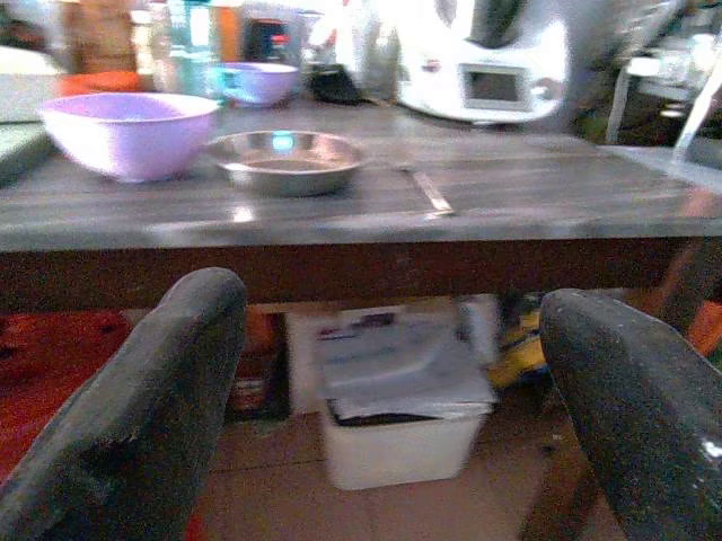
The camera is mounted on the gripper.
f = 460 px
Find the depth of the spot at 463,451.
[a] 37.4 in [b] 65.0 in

[a] 37.4 in

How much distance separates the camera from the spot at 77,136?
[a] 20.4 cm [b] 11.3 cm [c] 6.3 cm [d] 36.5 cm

[d] 36.5 cm

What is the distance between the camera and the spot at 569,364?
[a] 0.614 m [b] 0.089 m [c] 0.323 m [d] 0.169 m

[b] 0.089 m

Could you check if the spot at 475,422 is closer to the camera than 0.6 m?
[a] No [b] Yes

[a] No

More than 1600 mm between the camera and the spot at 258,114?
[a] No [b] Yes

[a] No

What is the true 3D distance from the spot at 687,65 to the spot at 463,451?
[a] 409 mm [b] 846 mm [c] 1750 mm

[b] 846 mm

